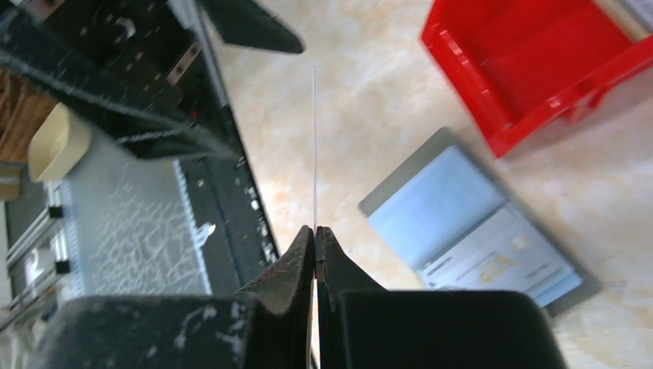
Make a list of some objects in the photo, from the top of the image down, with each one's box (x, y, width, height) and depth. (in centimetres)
- red plastic bin: [422, 0, 231, 157], 25.7 cm
- beige plastic container: [28, 103, 64, 79], 67.7 cm

